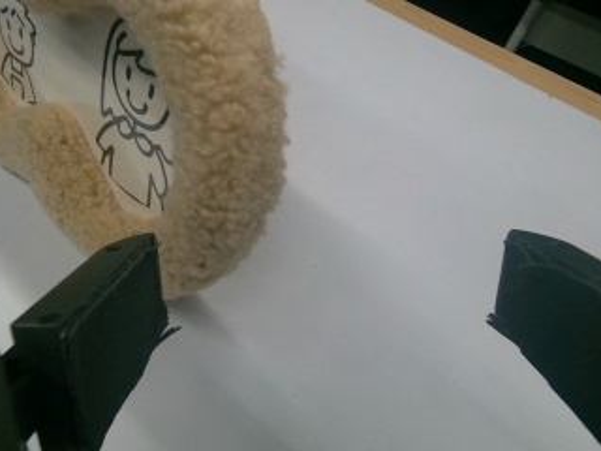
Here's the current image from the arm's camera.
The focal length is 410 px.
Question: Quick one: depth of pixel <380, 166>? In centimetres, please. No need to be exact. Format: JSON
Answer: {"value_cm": 26}

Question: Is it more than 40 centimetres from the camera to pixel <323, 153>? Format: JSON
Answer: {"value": false}

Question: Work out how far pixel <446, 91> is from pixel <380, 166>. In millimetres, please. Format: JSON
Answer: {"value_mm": 123}

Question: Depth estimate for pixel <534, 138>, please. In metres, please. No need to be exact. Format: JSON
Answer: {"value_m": 0.31}

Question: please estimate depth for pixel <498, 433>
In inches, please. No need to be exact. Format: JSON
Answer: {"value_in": 7}

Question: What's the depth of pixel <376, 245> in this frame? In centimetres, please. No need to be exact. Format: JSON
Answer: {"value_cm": 21}

